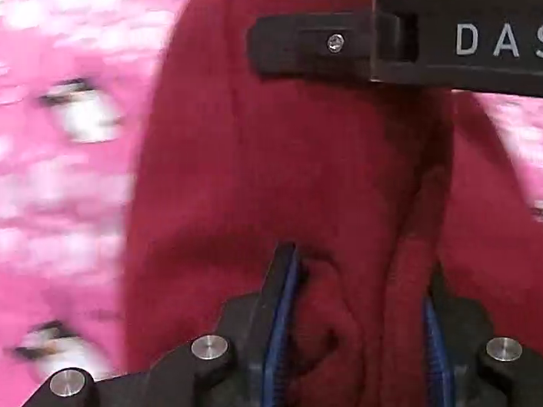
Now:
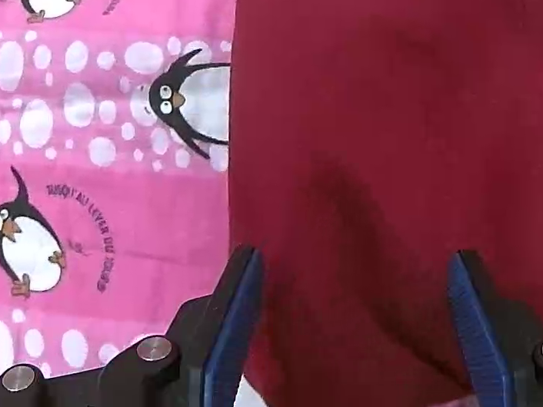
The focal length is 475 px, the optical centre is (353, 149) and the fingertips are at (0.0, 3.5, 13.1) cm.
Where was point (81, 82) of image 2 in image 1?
[112, 215]
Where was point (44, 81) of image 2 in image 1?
[78, 208]
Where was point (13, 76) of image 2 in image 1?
[48, 197]
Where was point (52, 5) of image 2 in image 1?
[85, 128]
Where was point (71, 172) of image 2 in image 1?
[107, 299]
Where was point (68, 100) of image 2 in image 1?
[102, 231]
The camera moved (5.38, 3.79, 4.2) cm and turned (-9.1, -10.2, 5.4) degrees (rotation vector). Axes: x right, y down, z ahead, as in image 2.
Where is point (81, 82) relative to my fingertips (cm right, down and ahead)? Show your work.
In image 1: (112, 215)
Lens distortion: too large to triangulate
Depth by eye ≈ 19.8 cm
Right of the camera ≈ -12.9 cm
Down from the camera ≈ -3.2 cm
From the fingertips = (right, down, depth) − fingertips = (-12.9, -3.2, 19.8) − (0.0, 3.5, 13.1) = (-12.9, -6.7, 6.7) cm
Is that point where the fingertips would close? no
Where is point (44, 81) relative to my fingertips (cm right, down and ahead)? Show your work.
In image 1: (78, 208)
Lens distortion: too large to triangulate
Depth by eye ≈ 19.2 cm
Right of the camera ≈ -14.9 cm
Down from the camera ≈ -3.3 cm
From the fingertips = (right, down, depth) − fingertips = (-14.9, -3.3, 19.2) − (0.0, 3.5, 13.1) = (-14.9, -6.8, 6.1) cm
Is that point where the fingertips would close? no
